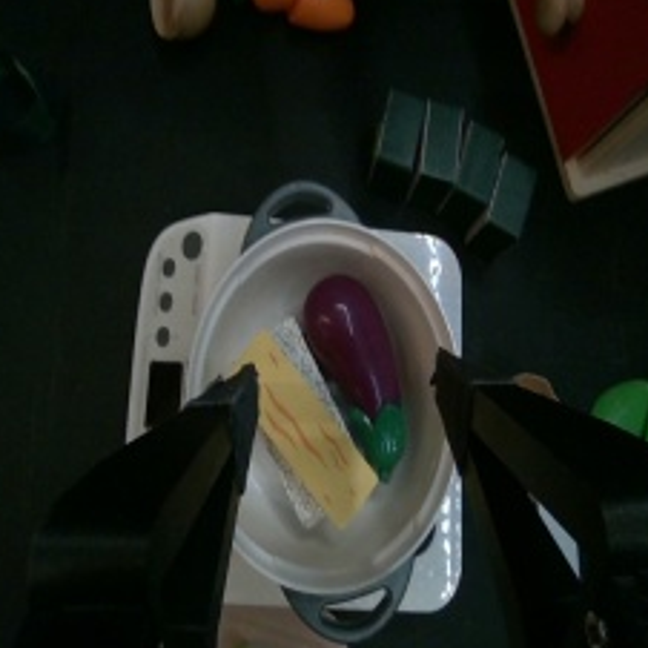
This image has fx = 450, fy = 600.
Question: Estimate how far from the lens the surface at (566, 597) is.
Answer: Estimated at 100 mm.

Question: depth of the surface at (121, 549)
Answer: It's 70 mm away.

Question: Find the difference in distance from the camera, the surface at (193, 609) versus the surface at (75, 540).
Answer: by 31 mm

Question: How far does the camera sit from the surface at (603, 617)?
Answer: 71 mm from the camera.

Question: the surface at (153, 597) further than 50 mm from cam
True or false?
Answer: True

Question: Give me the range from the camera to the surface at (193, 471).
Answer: It's roughly 88 mm from the lens.

